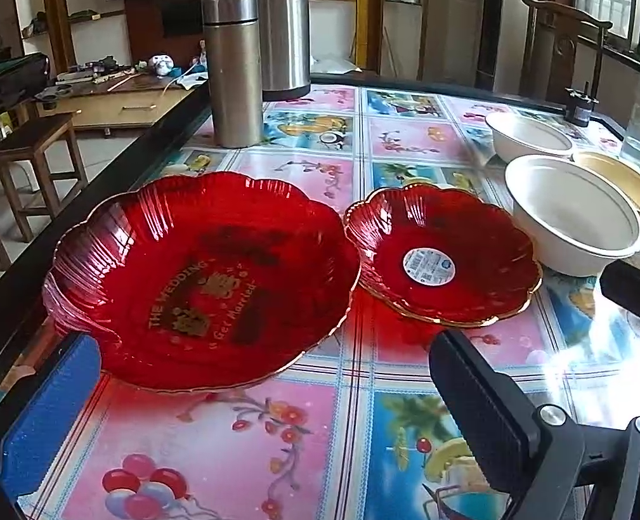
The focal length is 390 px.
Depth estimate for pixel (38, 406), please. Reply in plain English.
The depth of pixel (38, 406) is 6.5 cm.
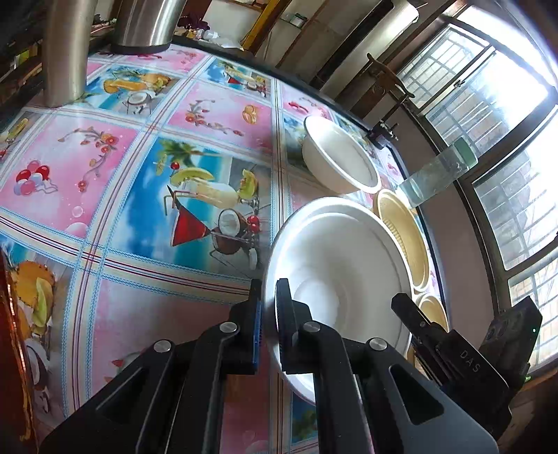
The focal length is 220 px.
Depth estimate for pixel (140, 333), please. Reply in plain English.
The depth of pixel (140, 333) is 10.9 cm.
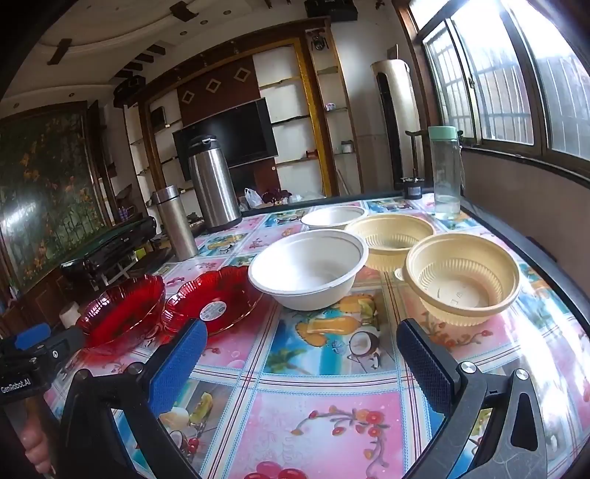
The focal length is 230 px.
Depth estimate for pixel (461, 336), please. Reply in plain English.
The depth of pixel (461, 336) is 18.0 cm.
